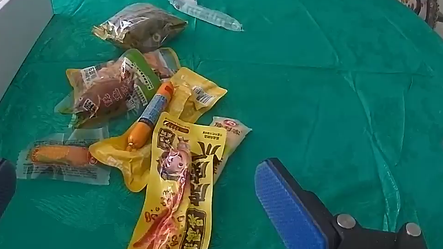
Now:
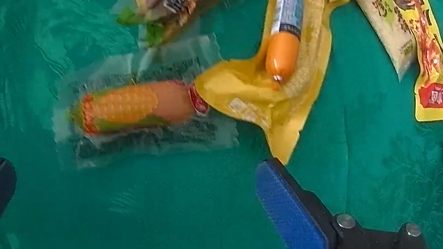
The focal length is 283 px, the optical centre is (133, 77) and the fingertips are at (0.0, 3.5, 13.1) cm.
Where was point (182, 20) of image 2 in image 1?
[91, 115]
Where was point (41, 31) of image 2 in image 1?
[27, 120]
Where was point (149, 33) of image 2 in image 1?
[73, 120]
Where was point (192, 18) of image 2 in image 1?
[100, 117]
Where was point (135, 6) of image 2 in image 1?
[70, 106]
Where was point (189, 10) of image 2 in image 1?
[95, 111]
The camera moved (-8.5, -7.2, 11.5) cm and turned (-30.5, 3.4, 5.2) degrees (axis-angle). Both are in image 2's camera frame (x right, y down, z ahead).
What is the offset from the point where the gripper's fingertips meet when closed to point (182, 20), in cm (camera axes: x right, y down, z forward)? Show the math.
In image 1: (91, 115)
Lens distortion: small
With the camera's turn undone = (91, 115) rotated by (30.5, -3.4, -5.2) degrees = (66, -37)
Disparity in x = 66 - 182 = -116 px
Pixels from centre = 66 - 133 = -67 px
Depth = (focal length × move right - pixels from centre × move ahead) / disparity = (283 × (-8.5) - (-67) × 11.5) / (-116) = (-2405.5 - (-770.5)) / (-116) = -1635 / (-116) = 14.1 cm
Right of the camera = (x - centre x) × depth / focal length = (182 - 133) × 14.1 / 283 = 2.4 cm
Down from the camera = (y - centre y) × depth / focal length = (20 - 77) × 14.1 / 283 = -2.8 cm
Offset = (right, down, depth) - fingertips = (2.4, -2.8, 14.1) - (0.0, 3.5, 13.1) = (2.4, -6.3, 1.0) cm
Between the fingers? no
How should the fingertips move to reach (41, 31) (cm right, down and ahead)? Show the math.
In image 1: (27, 120)
Lens distortion: too large to triangulate
Depth by eye ≈ 16.9 cm
Right of the camera ≈ -5.8 cm
Down from the camera ≈ -2.9 cm
Offset = (right, down, depth) - fingertips = (-5.8, -2.9, 16.9) - (0.0, 3.5, 13.1) = (-5.8, -6.4, 3.8) cm
Between the fingers? no
